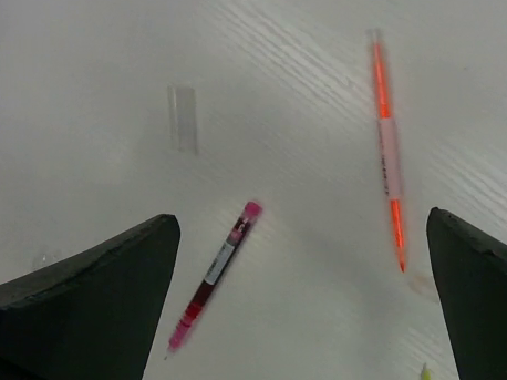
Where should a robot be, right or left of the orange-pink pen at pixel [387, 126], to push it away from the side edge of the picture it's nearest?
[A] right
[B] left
[A] right
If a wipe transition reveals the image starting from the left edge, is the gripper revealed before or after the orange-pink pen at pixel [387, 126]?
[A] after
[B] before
[B] before
